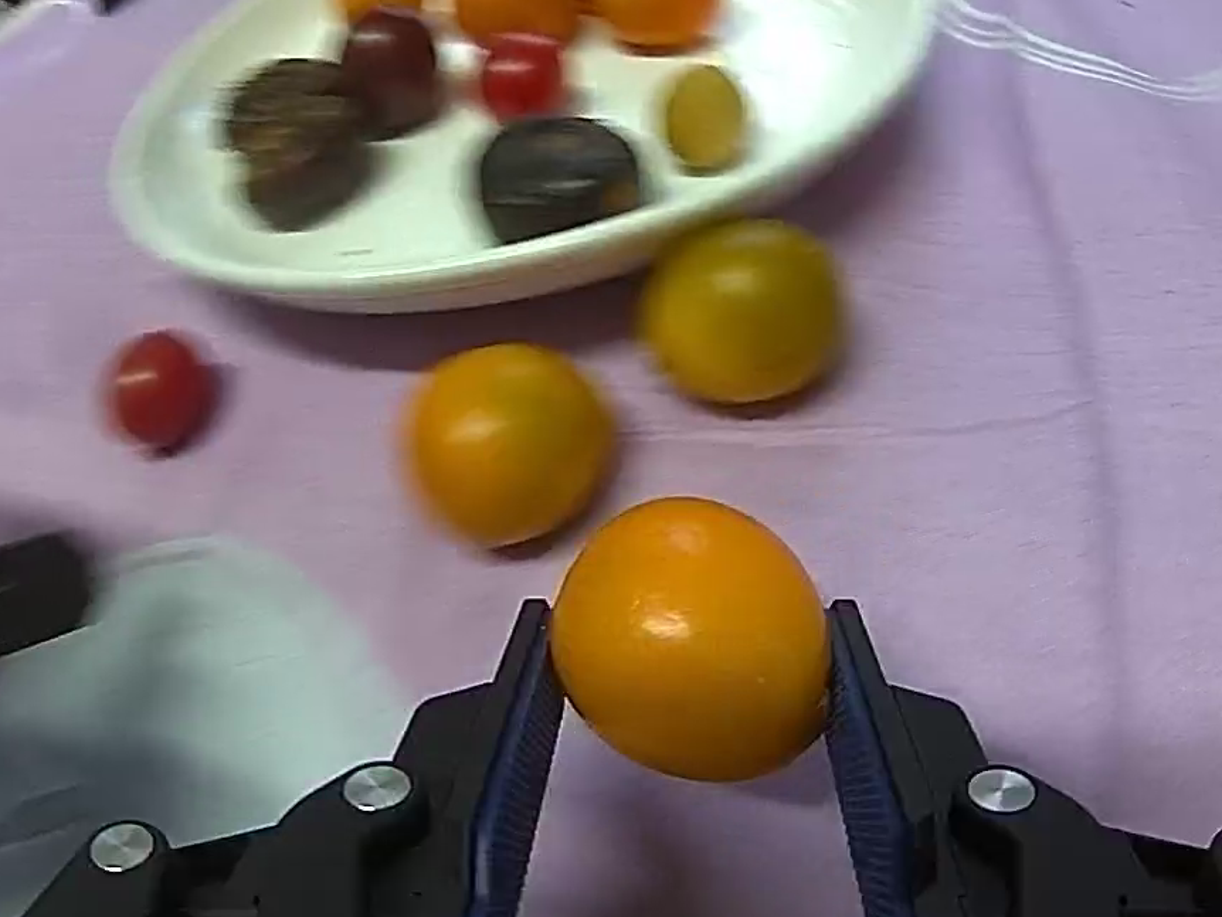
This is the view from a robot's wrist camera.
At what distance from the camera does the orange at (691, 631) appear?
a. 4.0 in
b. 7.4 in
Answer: a
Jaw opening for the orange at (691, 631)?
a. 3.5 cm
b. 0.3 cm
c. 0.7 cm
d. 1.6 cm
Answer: a
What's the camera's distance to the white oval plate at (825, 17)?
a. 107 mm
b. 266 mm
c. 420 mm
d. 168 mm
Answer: b
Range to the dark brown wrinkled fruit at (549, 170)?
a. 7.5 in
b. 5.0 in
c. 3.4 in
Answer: a
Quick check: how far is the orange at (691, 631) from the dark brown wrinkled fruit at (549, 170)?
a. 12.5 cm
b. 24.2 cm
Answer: a
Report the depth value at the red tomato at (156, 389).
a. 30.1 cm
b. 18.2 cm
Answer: b
